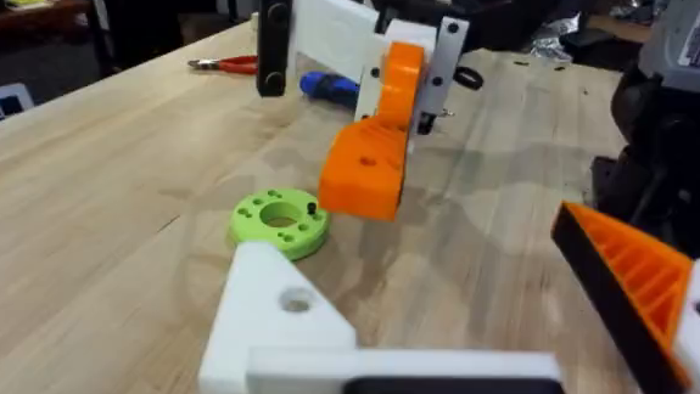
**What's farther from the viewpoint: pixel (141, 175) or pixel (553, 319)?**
pixel (141, 175)

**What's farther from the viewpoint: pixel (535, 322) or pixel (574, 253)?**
pixel (535, 322)

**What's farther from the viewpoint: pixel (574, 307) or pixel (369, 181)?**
pixel (574, 307)

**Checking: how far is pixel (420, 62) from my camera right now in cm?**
25.3 centimetres

